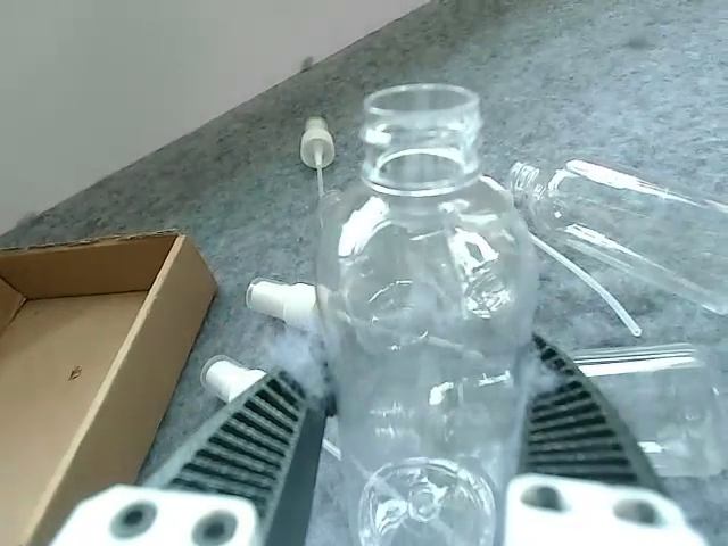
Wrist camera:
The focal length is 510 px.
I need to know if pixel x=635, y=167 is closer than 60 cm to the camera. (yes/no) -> Yes
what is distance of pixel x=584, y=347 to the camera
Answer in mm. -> 211
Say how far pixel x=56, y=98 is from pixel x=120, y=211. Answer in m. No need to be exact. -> 0.09
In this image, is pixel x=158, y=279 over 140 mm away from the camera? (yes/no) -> Yes
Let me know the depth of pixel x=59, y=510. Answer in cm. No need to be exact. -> 18
